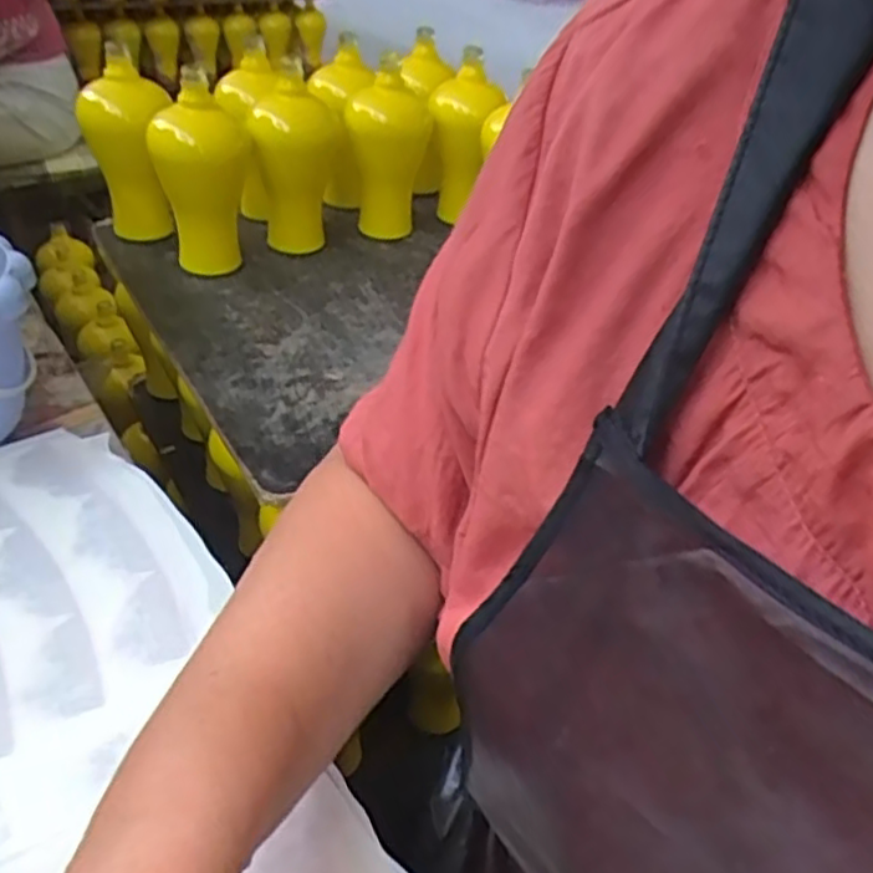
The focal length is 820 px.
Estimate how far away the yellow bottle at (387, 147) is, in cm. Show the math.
Edge pixels: (380, 59), (405, 238)
True span ≈ 23.9 cm
Span in pixels = √((405 − 380)² + (238 − 59)²) = 181 px
Distance = focal length × true span ÷ span in pixels = 820 × 23.9 ÷ 181 = 108.3 cm
